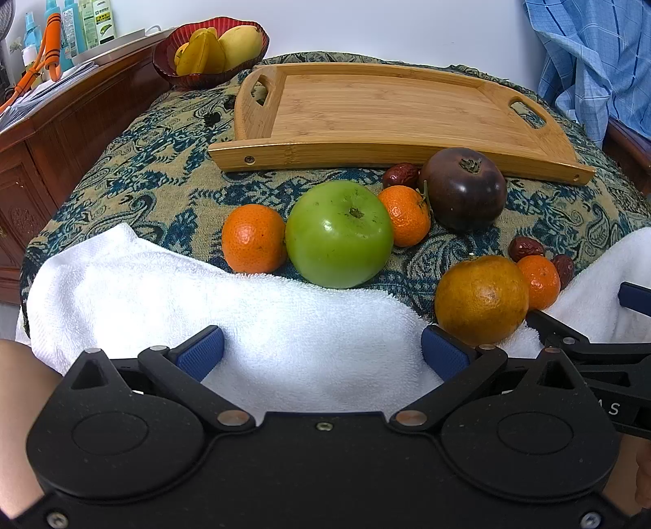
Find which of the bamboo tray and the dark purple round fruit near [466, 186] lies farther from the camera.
bamboo tray
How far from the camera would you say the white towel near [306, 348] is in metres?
0.143
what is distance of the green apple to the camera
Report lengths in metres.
0.144
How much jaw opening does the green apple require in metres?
0.056
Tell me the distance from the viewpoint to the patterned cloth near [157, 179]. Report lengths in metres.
0.247
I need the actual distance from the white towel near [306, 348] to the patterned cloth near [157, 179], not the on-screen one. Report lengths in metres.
0.215
